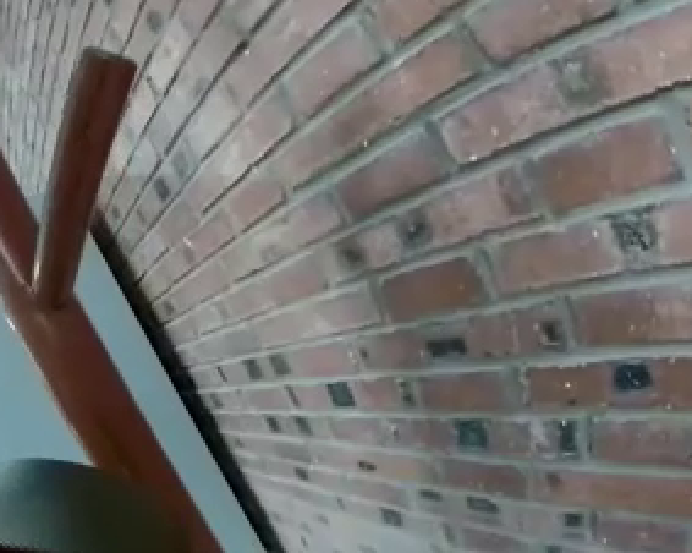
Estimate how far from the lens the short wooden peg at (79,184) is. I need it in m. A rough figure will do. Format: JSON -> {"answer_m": 0.10}
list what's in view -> Bricks with mortar lines, a reddish-brown bar with a peg, a pale blue area and a dark greenish rounded shape.
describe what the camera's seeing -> A tilted close view of a brick surface, with a reddish-brown bar and a short peg at the left next to a pale blue area.
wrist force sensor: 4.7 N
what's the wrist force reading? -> 4.7 N
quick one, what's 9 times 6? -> 9 times 6 is 54.
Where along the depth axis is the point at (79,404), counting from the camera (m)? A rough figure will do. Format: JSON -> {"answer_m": 0.11}
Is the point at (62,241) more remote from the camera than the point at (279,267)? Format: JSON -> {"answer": false}
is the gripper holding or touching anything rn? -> Nothing that I can see
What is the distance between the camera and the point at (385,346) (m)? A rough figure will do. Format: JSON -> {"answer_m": 0.45}
